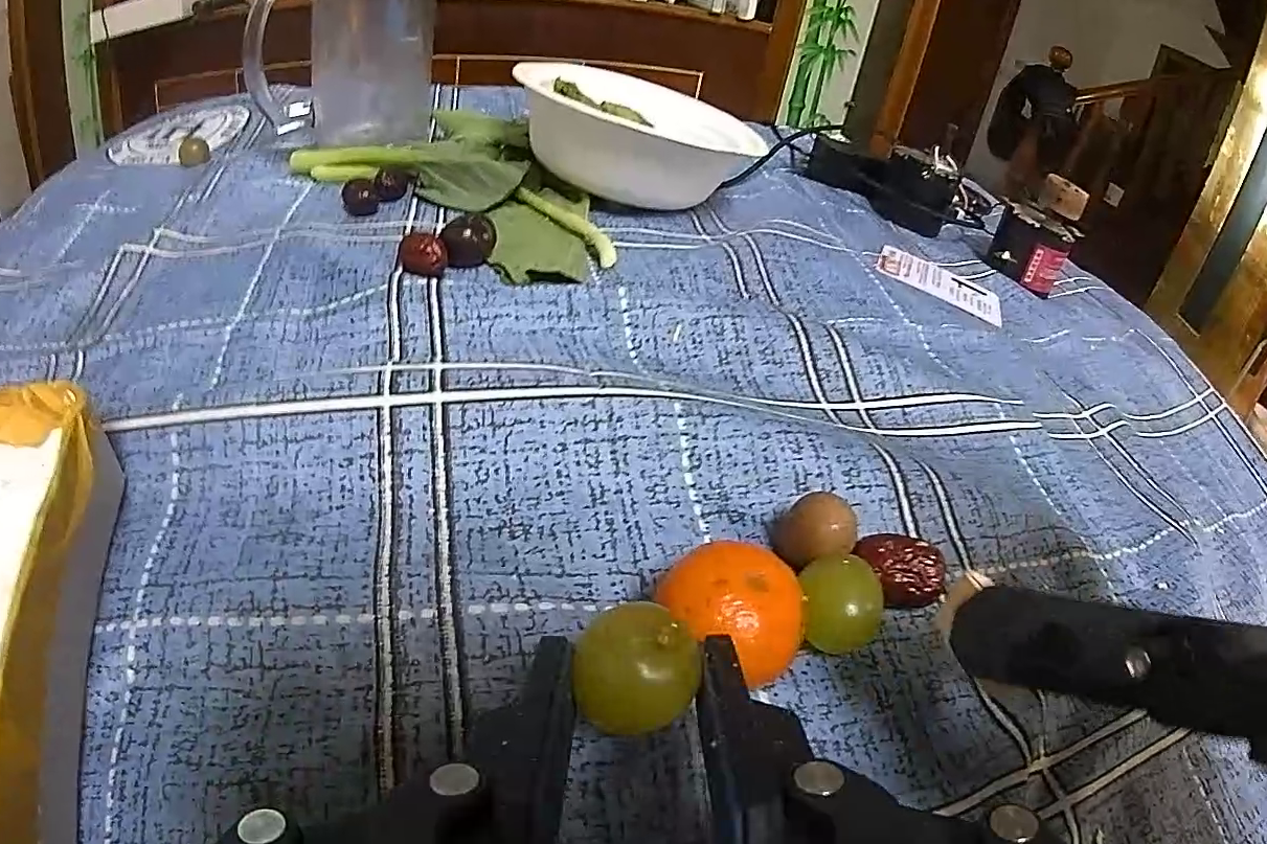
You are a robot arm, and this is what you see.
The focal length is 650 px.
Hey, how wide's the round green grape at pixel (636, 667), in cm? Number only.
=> 2.6
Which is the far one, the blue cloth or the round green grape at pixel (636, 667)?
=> blue cloth
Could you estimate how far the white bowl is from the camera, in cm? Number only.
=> 29.9
